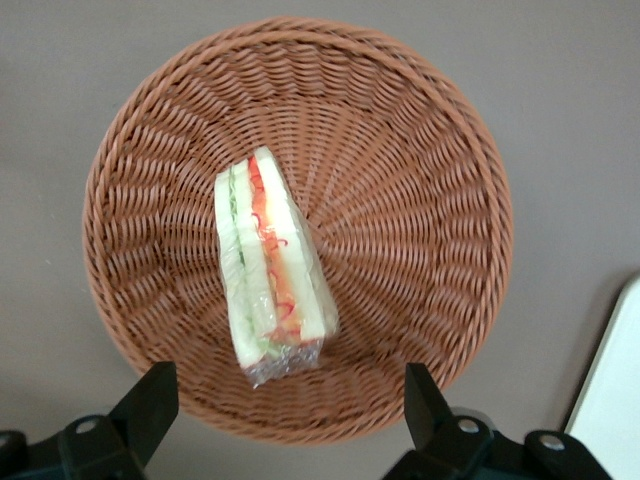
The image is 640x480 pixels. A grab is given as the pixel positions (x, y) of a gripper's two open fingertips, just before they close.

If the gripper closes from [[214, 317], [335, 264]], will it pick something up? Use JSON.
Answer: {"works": true}

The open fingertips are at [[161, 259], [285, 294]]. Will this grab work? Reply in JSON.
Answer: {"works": false, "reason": "finger_hits_object"}

